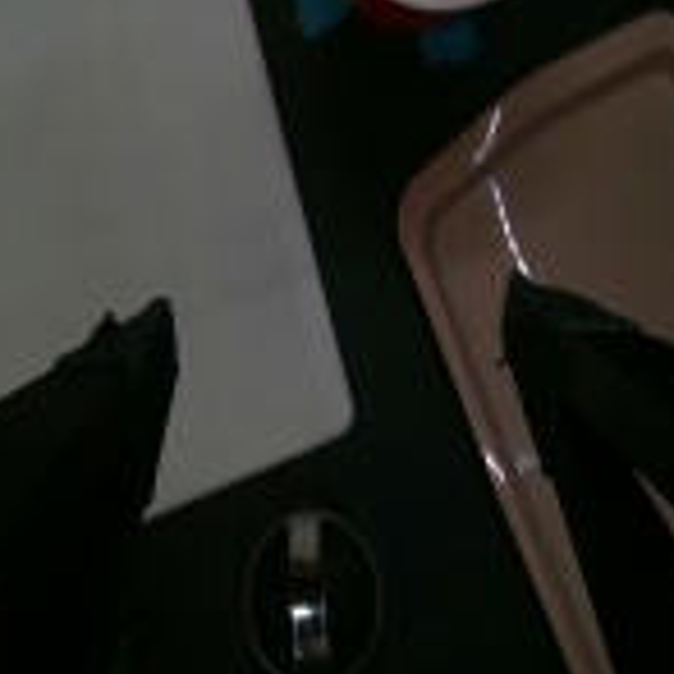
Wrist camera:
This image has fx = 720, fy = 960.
How far is the spot at pixel (373, 80) located from the flat pink tray at (644, 226)?
About 133 mm.
I want to know how far the spot at pixel (373, 80) is from the camera.
About 314 mm.
Depth to the flat pink tray at (644, 226), please.
About 329 mm.
What's the range from the camera to the spot at pixel (648, 2)?
About 318 mm.
For this image, determine the depth of the spot at pixel (121, 6).
About 302 mm.
